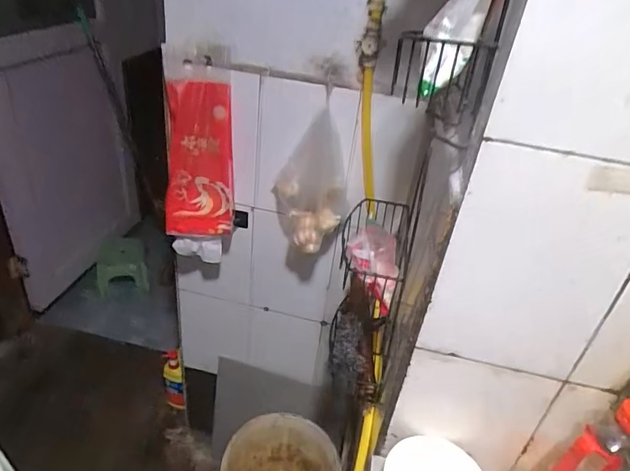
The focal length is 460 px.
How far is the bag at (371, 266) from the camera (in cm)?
69.4
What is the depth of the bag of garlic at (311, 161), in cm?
91.8
